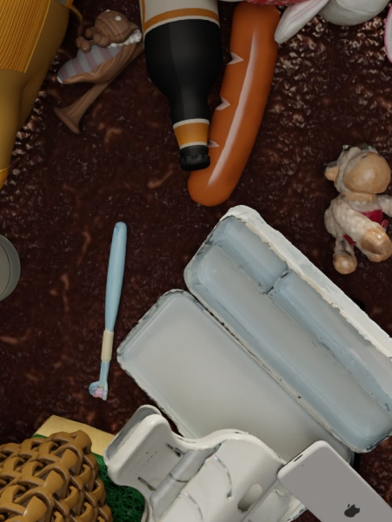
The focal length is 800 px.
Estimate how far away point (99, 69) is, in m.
0.622
